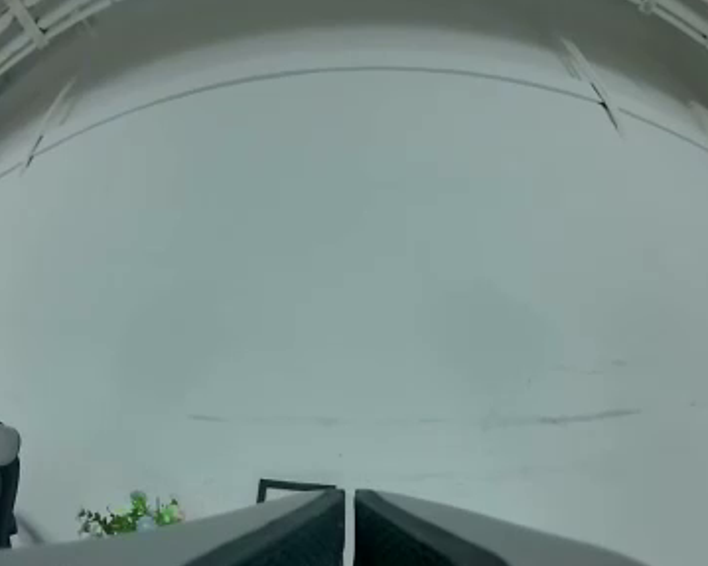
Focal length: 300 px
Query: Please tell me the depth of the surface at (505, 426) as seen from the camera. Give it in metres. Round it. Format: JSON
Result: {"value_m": 0.51}
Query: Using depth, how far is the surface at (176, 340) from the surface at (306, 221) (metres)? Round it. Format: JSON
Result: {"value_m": 0.41}
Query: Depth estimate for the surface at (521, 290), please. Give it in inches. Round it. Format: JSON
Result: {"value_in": 25}
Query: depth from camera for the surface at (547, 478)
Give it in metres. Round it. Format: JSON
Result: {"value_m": 0.46}
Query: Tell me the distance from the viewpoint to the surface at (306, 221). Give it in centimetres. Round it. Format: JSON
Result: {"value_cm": 72}
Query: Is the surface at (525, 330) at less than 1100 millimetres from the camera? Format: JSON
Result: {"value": true}
